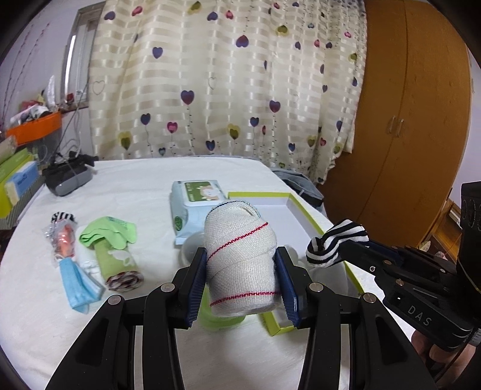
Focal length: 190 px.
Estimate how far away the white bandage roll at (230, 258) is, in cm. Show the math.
Real span ≈ 3.8 cm
Edge pixels: (207, 260), (273, 255)
Apparent span = √((273 − 207)² + (260 − 255)²) = 66 px
Distance from the camera = focal length × real span ÷ apparent span = 190 × 3.8 ÷ 66 = 10.9 cm
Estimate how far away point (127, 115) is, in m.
0.536
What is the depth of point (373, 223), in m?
0.819
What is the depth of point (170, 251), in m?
0.269
